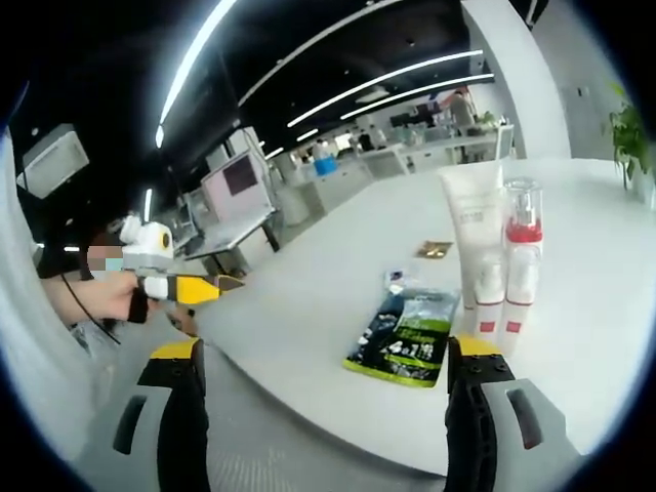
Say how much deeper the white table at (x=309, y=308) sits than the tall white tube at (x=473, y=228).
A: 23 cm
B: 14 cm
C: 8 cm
A: 23 cm
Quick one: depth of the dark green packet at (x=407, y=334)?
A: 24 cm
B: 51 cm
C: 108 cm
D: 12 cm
A: 24 cm
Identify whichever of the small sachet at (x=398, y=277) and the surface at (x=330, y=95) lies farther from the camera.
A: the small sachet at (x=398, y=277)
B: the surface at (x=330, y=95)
B: the surface at (x=330, y=95)
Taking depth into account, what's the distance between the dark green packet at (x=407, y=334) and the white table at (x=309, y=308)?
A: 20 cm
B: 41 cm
A: 20 cm
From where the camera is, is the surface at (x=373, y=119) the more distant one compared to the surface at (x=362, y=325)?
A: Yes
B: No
A: Yes
